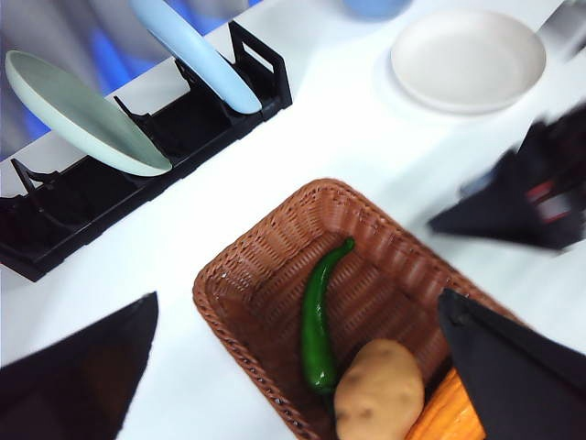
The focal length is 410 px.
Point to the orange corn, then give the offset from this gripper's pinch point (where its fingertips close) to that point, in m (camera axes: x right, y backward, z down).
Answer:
(450, 414), offset (0.114, -0.183, 0.120)

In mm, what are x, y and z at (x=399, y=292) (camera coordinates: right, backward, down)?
(104, -432, 75)

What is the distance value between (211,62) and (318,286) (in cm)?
25.9

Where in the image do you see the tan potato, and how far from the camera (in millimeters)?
(377, 392), 322 millimeters

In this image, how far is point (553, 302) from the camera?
41.8cm

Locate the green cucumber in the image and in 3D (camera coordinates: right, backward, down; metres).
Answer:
(316, 323), at (0.016, -0.394, 0.097)

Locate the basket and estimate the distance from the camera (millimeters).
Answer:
[215,312], 387 millimeters

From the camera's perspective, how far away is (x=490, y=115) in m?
0.54

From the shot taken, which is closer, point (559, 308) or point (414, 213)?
point (559, 308)

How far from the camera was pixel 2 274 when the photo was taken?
1.713 ft

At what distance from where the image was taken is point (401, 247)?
40.4cm

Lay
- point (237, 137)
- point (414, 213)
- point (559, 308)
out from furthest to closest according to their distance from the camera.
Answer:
point (237, 137) > point (414, 213) > point (559, 308)

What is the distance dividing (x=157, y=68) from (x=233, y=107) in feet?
0.76

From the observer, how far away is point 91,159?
1.884 ft

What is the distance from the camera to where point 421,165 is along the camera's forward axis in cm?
51.9

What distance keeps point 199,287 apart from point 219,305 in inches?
1.04

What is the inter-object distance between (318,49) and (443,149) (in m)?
0.27

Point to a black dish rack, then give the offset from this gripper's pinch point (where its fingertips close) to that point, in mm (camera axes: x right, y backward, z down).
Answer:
[110, 203], offset (-242, -400, -48)

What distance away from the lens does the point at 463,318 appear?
0.12 meters

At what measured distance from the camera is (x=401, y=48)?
0.61m

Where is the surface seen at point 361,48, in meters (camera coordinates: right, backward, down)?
(0.095, -0.644, -0.266)

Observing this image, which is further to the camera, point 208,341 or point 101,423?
point 208,341
